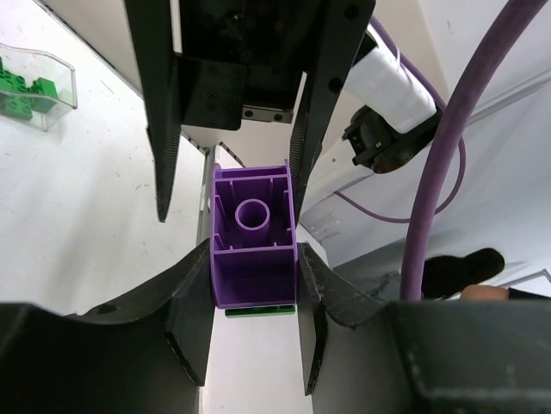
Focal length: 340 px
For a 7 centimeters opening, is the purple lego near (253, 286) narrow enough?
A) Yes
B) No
A) Yes
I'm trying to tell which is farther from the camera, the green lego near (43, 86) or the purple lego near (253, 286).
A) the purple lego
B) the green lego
B) the green lego
